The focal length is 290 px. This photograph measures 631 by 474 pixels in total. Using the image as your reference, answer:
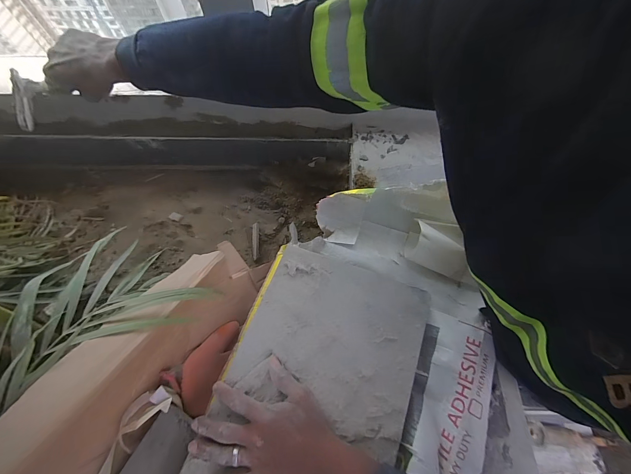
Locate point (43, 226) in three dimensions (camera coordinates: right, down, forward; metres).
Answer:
(-0.607, -0.024, 0.641)

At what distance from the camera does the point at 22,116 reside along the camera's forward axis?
52.2 cm

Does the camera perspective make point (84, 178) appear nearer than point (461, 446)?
No

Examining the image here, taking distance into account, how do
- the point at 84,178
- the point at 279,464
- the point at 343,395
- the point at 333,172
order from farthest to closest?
the point at 84,178 → the point at 333,172 → the point at 343,395 → the point at 279,464

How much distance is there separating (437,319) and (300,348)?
21.0 cm

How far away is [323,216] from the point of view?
514mm

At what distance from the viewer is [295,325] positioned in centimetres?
42.8

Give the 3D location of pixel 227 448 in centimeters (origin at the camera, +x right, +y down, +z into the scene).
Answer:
(-10.7, 25.4, 34.6)

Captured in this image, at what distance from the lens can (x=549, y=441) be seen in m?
1.06

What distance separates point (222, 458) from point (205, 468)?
3.4 cm

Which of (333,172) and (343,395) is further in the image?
(333,172)

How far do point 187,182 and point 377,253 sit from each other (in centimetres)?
49.4

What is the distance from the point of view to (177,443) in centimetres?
40.1

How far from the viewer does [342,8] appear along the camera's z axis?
0.23m

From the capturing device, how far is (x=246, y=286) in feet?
1.84

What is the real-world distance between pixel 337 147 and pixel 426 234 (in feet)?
0.97

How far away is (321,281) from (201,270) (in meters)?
0.20

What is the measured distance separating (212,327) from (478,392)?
0.42 m

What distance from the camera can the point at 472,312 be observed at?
0.44 metres

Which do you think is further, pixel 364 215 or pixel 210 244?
pixel 210 244

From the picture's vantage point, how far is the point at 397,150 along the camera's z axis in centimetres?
58.7

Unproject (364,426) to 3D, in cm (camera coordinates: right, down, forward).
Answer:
(6.2, 24.2, 36.7)

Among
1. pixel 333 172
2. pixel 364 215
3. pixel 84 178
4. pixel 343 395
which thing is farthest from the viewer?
pixel 84 178
